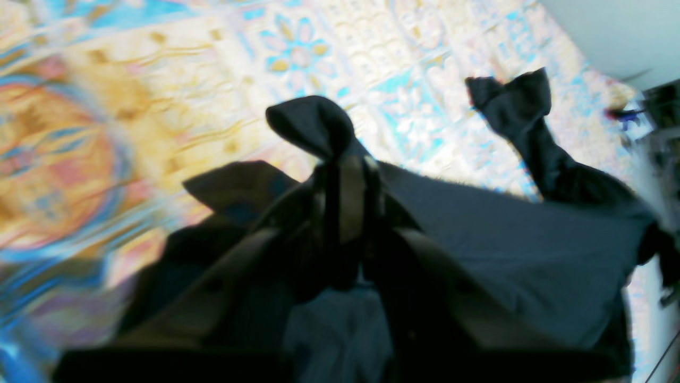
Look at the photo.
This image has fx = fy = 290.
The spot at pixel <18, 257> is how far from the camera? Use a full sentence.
The spot at pixel <18, 257> appears at a camera distance of 123 millimetres.
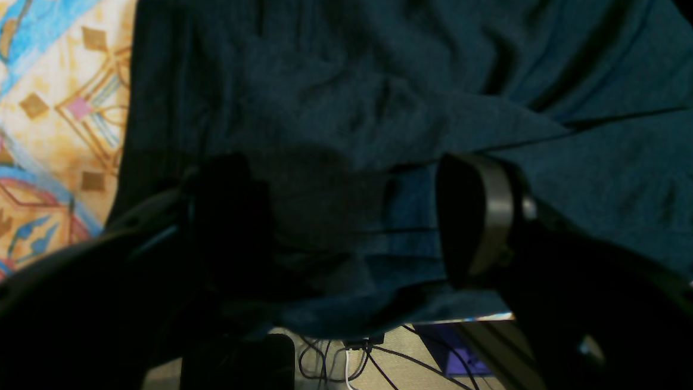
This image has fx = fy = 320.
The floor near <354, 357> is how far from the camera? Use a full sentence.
The floor near <354, 357> appears at a camera distance of 999 millimetres.
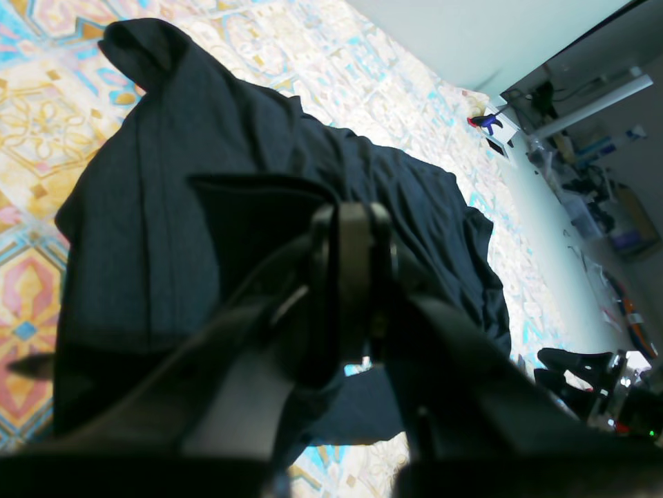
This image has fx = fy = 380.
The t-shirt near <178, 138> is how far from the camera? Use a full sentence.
The t-shirt near <178, 138> appears at a camera distance of 307 millimetres.
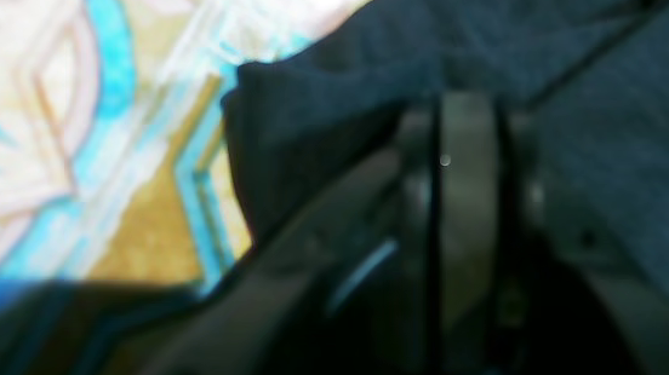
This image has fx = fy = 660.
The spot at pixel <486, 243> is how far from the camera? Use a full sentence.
The spot at pixel <486, 243> appears at a camera distance of 89 millimetres.
